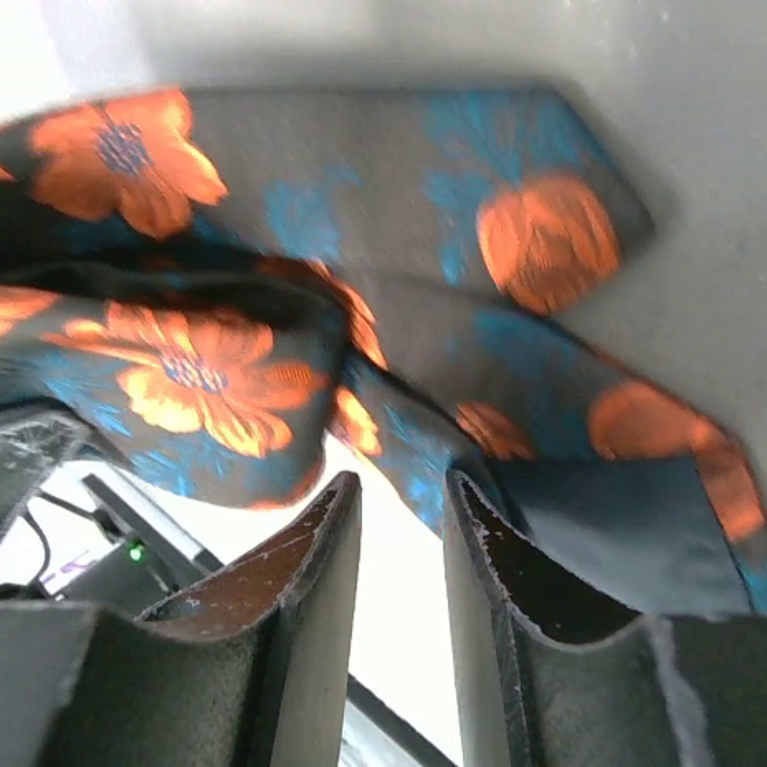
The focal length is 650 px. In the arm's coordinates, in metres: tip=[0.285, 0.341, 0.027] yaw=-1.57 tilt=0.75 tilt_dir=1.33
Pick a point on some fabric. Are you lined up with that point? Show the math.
Fabric: pixel (235, 275)
Going straight down, the gripper lands at: (405, 479)
Offset right in the image ≈ -0.035 m
Offset up in the image ≈ 0.045 m
Image right, in the arm's axes = (cos(yaw), sin(yaw)) = (cos(-1.57), sin(-1.57)) = (0.001, -1.000)
Image up, in the arm's axes = (-sin(yaw), cos(yaw)) = (1.000, 0.001)
Move = offset right * image right + offset up * image up = -0.035 * (0.001, -1.000) + 0.045 * (1.000, 0.001) = (0.045, 0.035) m
New position = tip + move = (0.285, 0.341) + (0.045, 0.035) = (0.330, 0.376) m
Length of the move = sqrt(0.045^2 + 0.035^2) = 0.057 m
Lined up (within 0.02 m)? 0.057 >= 0.02, so no
